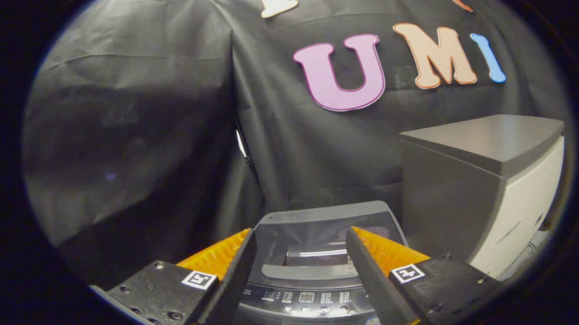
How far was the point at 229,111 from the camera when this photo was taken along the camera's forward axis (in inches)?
21.41

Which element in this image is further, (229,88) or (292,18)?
(229,88)

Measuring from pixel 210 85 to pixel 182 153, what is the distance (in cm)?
22.8

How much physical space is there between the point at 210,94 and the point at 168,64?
0.536 feet

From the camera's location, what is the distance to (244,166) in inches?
23.18

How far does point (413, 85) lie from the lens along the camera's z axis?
387 millimetres

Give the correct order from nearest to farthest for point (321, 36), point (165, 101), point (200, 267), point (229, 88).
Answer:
1. point (200, 267)
2. point (165, 101)
3. point (321, 36)
4. point (229, 88)

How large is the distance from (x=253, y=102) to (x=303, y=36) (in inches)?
10.32

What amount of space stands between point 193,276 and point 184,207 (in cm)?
38.5

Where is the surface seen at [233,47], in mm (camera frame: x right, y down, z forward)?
(-183, -410, 467)

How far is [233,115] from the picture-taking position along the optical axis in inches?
22.24

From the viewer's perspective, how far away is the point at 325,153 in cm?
50.5

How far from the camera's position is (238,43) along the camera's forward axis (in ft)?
1.50

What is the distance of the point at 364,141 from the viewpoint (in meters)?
0.47

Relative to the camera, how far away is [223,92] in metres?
0.50

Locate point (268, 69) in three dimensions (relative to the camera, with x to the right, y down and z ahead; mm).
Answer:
(-65, -302, 476)

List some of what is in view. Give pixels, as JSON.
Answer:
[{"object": "washer", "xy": [326, 263]}, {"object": "lid", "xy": [326, 228]}, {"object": "grey cabinet", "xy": [481, 182]}]

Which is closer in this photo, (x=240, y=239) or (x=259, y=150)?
(x=240, y=239)
